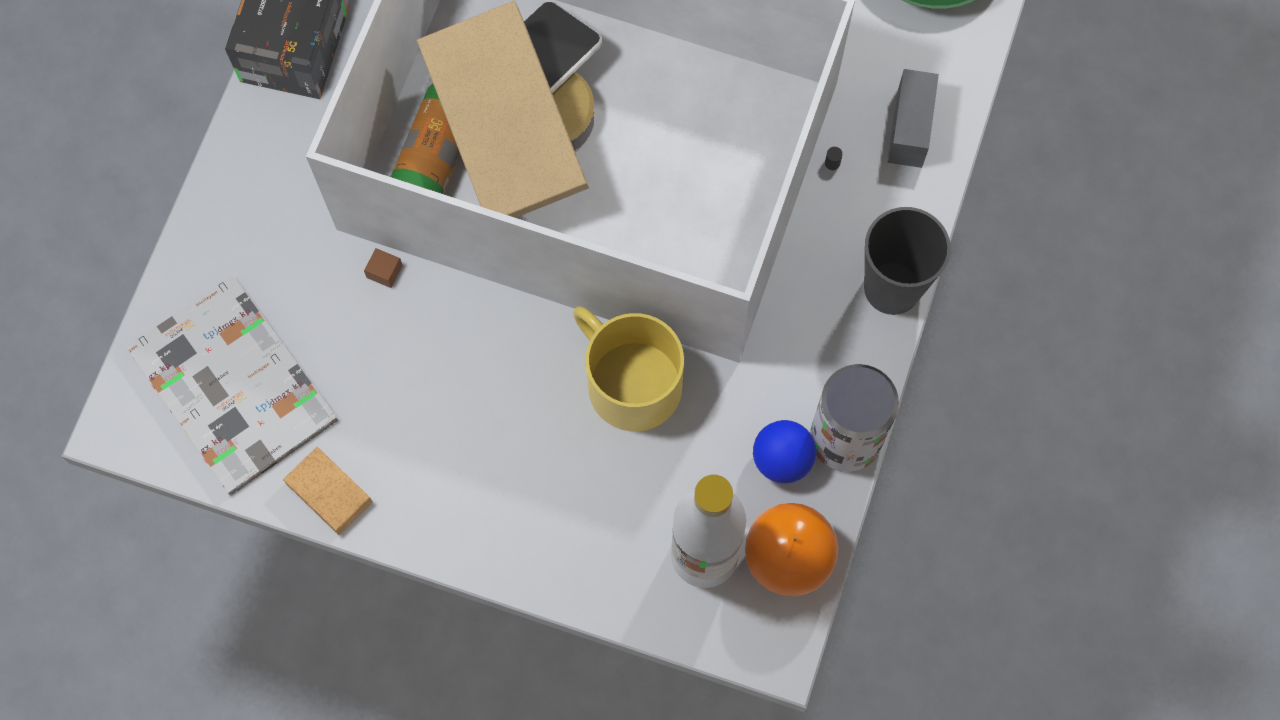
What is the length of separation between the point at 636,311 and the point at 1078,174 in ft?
3.75

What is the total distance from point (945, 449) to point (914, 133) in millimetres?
842

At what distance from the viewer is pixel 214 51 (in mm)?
2697

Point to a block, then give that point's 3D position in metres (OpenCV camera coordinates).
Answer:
[383, 268], at (-0.237, -0.085, 1.742)

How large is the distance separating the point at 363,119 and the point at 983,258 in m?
1.14

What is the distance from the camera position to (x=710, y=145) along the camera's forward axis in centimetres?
179.8

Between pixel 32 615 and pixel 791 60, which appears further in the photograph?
pixel 32 615

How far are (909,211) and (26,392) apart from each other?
1.39 metres

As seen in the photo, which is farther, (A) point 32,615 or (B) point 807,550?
(A) point 32,615

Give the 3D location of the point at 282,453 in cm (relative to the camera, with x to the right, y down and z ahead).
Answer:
(-32.2, 8.4, 169.7)

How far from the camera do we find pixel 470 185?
1786mm

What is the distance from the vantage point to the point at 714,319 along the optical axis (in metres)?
1.65

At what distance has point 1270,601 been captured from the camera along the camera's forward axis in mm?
2452

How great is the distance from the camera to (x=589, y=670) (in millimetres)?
2426

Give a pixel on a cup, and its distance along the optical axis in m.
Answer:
(903,258), 1.748 m

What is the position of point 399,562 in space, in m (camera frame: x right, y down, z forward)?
(-0.214, 0.181, 1.678)

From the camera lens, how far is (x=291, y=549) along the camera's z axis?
2.48m

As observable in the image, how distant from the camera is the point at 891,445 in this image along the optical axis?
2.52 metres
